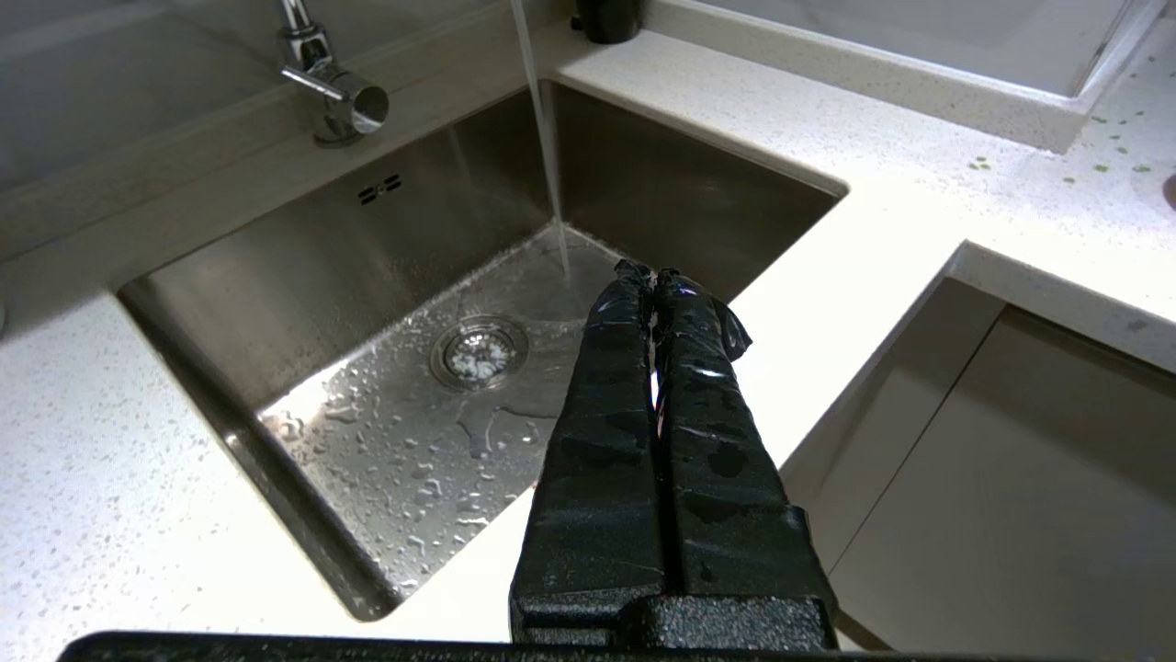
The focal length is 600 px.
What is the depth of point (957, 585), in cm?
73.5
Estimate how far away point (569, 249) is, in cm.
81.6
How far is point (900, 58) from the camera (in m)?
0.598
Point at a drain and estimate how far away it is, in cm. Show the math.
Pixel: (480, 348)
Opposite edges: (430, 353), (526, 353)
Size in the image = 526 − 430 = 96 px
Real size ≈ 11.2 cm
Distance from the camera = focal length × real size / size in the image = 600 × 11.2 / 96 = 70.0 cm
